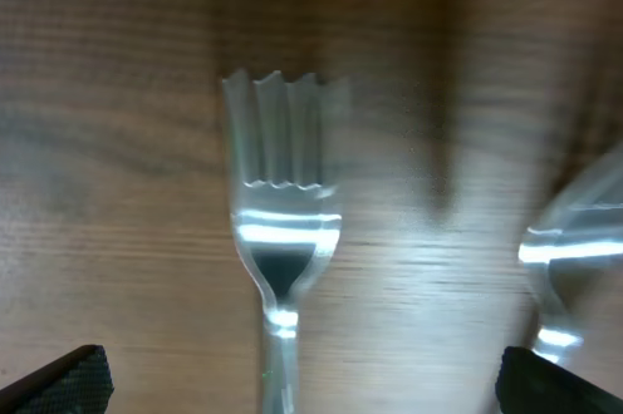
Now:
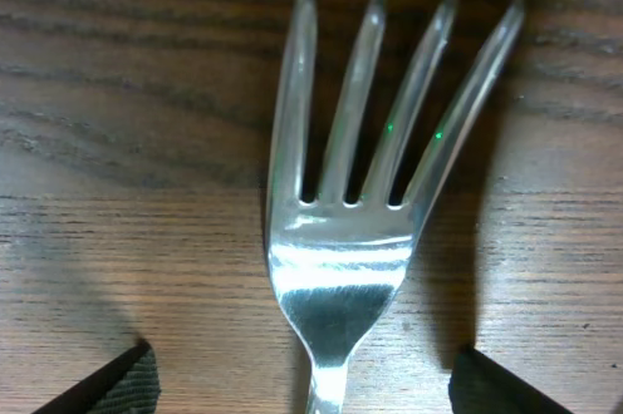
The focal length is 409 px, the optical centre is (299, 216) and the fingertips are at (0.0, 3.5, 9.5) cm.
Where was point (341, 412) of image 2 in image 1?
[297, 353]
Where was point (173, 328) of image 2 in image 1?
[173, 280]
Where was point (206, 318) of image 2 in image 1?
[197, 272]
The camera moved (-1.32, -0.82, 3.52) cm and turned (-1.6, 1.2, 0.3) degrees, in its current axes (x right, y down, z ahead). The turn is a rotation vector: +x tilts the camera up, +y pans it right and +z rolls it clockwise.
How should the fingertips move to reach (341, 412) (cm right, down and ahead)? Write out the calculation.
Match in image 1: (297, 353)
Lens distortion: small
Without the rotation = (297, 353) rotated by (1.6, -1.2, -0.3) degrees = (289, 340)
Disparity in y = 340 − 412 = -72 px
Pixels from centre = 340 − 216 = 124 px
Depth = (focal length × move down − pixels from centre × move ahead) ÷ disparity = (409 × (-0.82) − 124 × 3.52) ÷ (-72) = (-335.38 − 436.48) ÷ (-72) = -771.86 ÷ (-72) = 10.7 cm
Right of the camera = (x − centre x) × depth ÷ focal length = (341 − 299) × 10.7 ÷ 409 = 1.1 cm
Down from the camera = (y − centre y) × depth ÷ focal length = (412 − 216) × 10.7 ÷ 409 = 5.1 cm
From the fingertips = (right, down, depth) − fingertips = (1.1, 5.1, 10.7) − (0.0, 3.5, 9.5) = (1.1, 1.6, 1.2) cm
Between the fingers? no
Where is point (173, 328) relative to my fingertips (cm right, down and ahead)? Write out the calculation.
Match in image 1: (173, 280)
Lens distortion: small
Without the rotation = (173, 280) rotated by (1.6, -1.2, -0.3) degrees = (164, 269)
Disparity in y = 269 − 328 = -59 px
Pixels from centre = 269 − 216 = 53 px
Depth = (focal length × move down − pixels from centre × move ahead) ÷ disparity = (409 × (-0.82) − 53 × 3.52) ÷ (-59) = (-335.38 − 186.56) ÷ (-59) = -521.94 ÷ (-59) = 8.8 cm
Right of the camera = (x − centre x) × depth ÷ focal length = (173 − 299) × 8.8 ÷ 409 = -2.7 cm
Down from the camera = (y − centre y) × depth ÷ focal length = (328 − 216) × 8.8 ÷ 409 = 2.4 cm
From the fingertips = (right, down, depth) − fingertips = (-2.7, 2.4, 8.8) − (0.0, 3.5, 9.5) = (-2.7, -1.1, -0.7) cm
Between the fingers? maybe
